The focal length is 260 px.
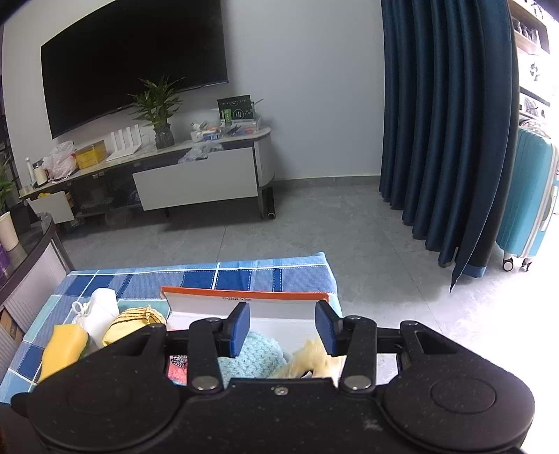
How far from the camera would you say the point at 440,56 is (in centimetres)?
64.7

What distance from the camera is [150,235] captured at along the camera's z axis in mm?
1354

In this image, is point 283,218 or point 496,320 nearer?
point 496,320

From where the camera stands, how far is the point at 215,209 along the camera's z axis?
1.532m

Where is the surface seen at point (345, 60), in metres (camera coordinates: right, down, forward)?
(0.369, -1.064, 1.199)

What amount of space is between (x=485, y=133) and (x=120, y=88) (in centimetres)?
180.8

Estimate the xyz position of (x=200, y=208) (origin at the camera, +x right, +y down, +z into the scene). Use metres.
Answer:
(-0.502, -0.229, 1.557)

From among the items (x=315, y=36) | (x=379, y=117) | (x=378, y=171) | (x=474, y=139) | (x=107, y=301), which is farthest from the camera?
(x=378, y=171)

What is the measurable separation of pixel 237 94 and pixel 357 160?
85.3cm

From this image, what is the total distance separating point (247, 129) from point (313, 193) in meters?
0.593

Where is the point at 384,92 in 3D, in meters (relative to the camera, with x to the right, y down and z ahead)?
(0.623, -0.924, 1.288)

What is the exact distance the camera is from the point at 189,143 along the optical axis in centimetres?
120.8

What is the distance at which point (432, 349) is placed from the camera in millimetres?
72

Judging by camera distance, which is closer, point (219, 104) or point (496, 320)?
point (496, 320)

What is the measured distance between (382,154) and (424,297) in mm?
925

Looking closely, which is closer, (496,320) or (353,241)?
(496,320)

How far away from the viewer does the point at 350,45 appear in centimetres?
113.9

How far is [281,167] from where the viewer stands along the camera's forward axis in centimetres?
159.9

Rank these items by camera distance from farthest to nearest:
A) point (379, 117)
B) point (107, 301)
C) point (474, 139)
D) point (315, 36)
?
1. point (379, 117)
2. point (315, 36)
3. point (474, 139)
4. point (107, 301)

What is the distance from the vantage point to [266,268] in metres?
0.438

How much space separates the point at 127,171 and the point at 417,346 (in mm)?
1554

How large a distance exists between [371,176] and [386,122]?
428 mm

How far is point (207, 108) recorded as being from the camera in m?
1.323
